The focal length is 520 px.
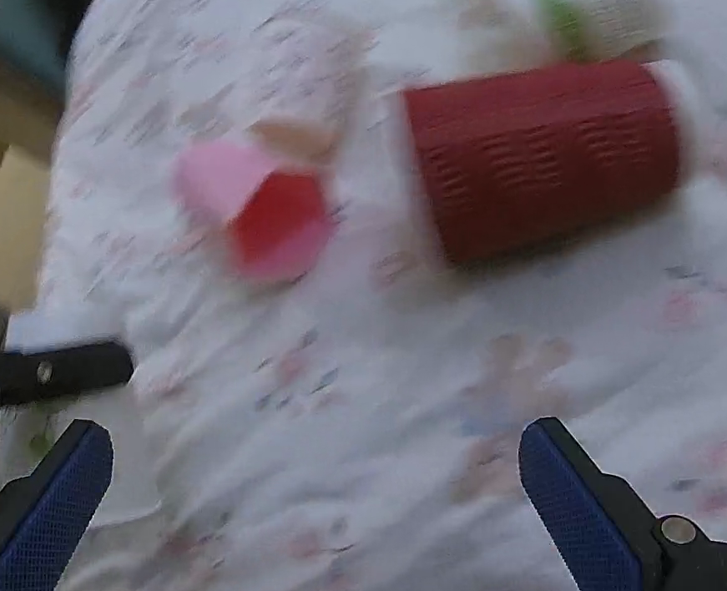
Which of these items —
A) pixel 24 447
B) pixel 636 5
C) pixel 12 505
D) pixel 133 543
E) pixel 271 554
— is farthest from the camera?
pixel 133 543

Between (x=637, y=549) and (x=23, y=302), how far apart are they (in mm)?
1729

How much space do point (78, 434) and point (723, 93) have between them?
0.968 ft

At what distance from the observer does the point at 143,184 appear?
386 mm

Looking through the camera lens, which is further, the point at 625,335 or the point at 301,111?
the point at 301,111

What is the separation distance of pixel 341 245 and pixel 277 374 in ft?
0.258

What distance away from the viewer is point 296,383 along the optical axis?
0.266m

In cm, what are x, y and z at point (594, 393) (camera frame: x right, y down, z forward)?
(9.7, 4.1, 19.8)

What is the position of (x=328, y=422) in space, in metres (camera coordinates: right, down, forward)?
(-0.017, 0.063, 0.250)

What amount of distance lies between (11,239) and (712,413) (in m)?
2.052

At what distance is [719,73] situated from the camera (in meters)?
0.199

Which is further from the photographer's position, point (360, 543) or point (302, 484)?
point (302, 484)

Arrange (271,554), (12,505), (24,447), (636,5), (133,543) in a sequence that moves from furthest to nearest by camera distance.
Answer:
1. (133,543)
2. (271,554)
3. (636,5)
4. (24,447)
5. (12,505)

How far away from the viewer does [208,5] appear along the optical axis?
43.9 cm

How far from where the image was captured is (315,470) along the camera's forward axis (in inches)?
9.58

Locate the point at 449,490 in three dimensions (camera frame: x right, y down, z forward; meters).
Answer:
(0.038, 0.084, 0.210)

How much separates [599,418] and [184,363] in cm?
23.5

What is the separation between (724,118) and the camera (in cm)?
19.6

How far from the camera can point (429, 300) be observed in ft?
0.814

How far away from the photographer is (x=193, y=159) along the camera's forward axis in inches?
11.41

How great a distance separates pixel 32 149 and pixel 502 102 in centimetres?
103.9

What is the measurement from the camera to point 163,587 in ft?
0.818
